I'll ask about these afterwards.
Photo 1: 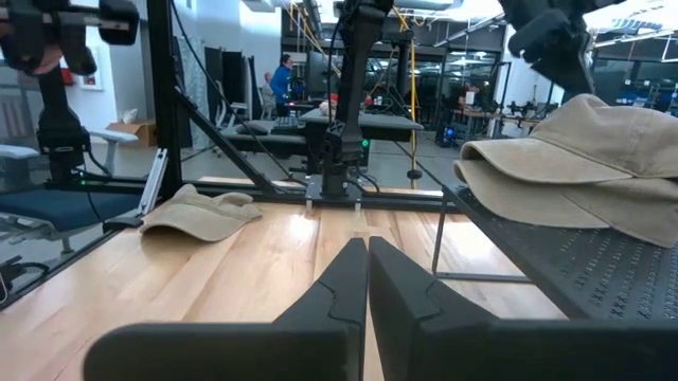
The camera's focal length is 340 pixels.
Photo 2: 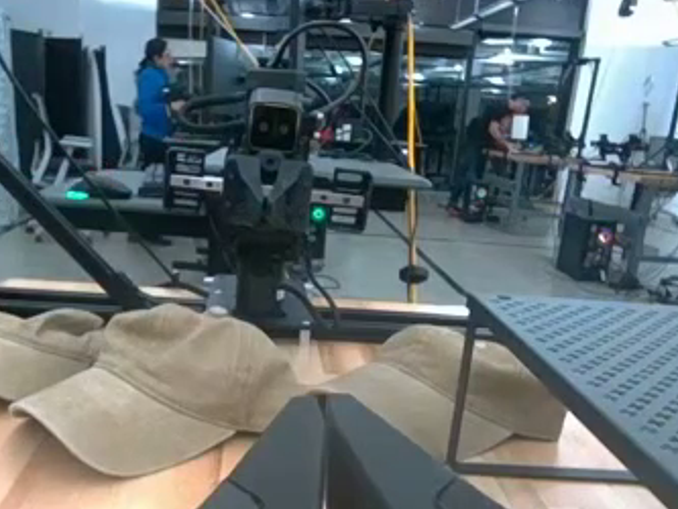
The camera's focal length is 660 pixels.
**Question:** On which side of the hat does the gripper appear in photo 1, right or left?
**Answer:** left

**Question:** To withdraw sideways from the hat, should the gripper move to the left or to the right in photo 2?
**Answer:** right

